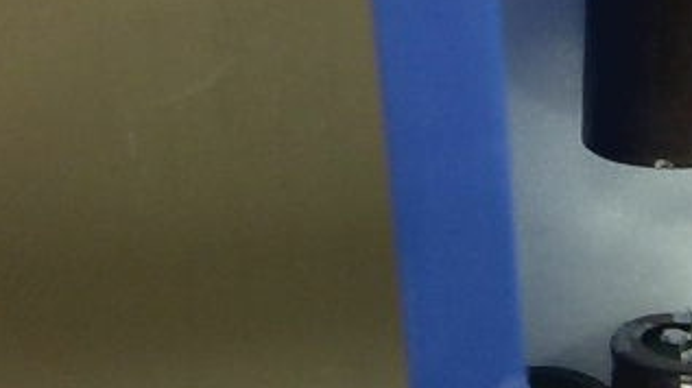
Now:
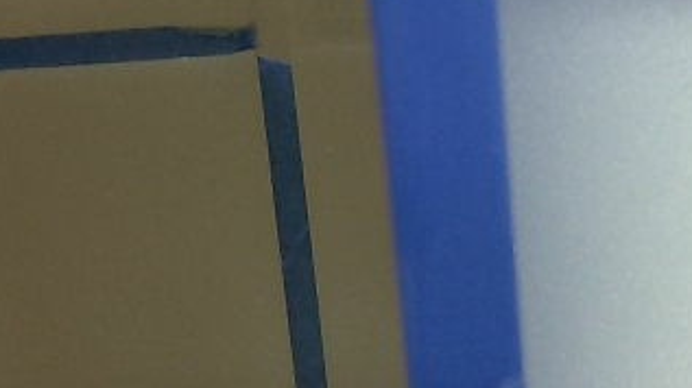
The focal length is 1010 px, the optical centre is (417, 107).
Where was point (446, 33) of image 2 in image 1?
moved
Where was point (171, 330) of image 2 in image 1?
out of view
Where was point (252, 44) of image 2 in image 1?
out of view
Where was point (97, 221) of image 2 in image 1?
out of view
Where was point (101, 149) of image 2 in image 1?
out of view
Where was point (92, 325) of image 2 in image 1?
out of view
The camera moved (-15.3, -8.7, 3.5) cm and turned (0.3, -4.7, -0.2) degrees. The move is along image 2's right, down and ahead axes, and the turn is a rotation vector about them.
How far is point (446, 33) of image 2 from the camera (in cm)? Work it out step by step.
Same point in image 1: it moved, so can't triangulate
Estimated depth: about 10.1 cm
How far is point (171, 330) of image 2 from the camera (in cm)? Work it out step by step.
Same point in image 1: out of view, so can't triangulate
Estimated depth: about 32.5 cm
